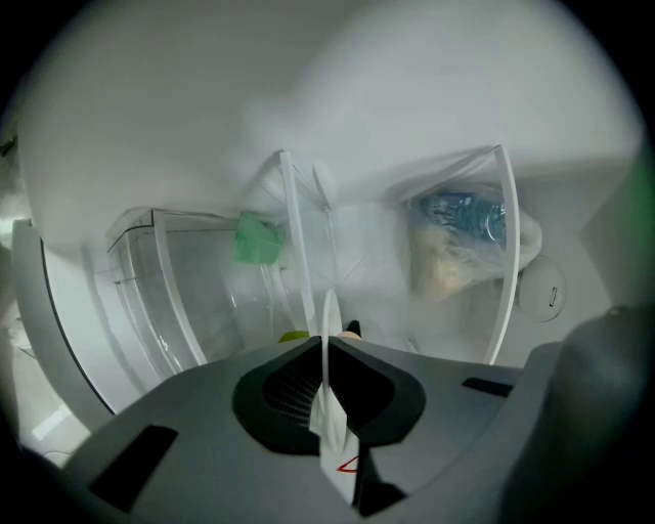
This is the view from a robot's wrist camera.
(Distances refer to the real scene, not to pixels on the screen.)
I'd like to know the distance between the spot at 393,250 and the spot at 259,158.
=> 13.7 inches.
I'd like to know the distance between the spot at 429,186 and the spot at 374,255.
=> 7.9 inches.
I'd like to know the distance between the spot at 409,297 and the spot at 331,165.
=> 15.2 inches.
